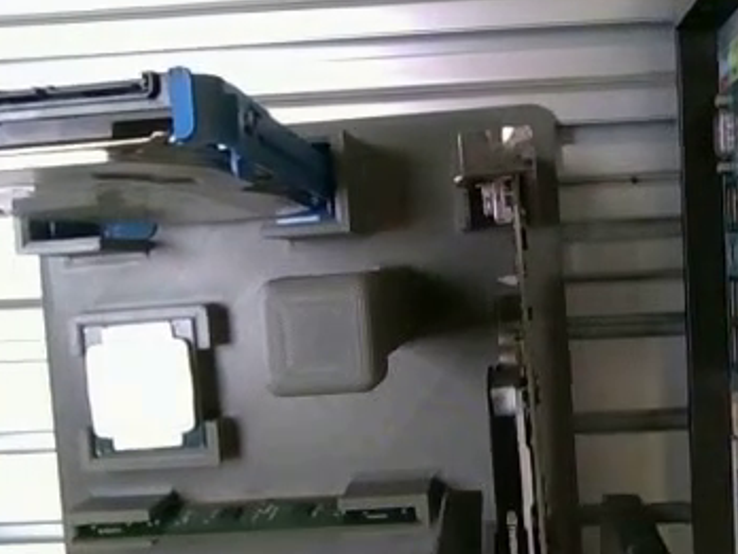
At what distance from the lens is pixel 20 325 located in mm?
380

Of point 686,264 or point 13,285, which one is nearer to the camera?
point 686,264

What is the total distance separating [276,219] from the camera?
347 millimetres

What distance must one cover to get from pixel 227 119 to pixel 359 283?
1.93 inches

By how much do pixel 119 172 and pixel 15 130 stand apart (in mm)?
28

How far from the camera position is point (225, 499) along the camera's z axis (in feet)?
1.18

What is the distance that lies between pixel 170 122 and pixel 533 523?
0.16 m

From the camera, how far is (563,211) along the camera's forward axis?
340 millimetres

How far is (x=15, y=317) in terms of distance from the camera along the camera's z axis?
380mm

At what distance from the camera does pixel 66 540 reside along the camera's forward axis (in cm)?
34.5

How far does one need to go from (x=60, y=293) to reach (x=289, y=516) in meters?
0.14

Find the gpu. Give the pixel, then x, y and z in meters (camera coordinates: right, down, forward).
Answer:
(516, 453), at (0.047, 0.057, 0.263)

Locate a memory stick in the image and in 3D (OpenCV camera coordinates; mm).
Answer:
(247, 512), at (-48, 95, 345)

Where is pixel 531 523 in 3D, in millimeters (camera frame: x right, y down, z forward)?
(52, 79, 263)

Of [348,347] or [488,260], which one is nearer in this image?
[348,347]

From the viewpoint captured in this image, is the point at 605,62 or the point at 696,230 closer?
the point at 696,230

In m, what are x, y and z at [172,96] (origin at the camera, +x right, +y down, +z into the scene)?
(-0.042, -0.040, 0.191)

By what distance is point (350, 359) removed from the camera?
0.20 metres

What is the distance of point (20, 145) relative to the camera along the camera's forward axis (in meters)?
0.21
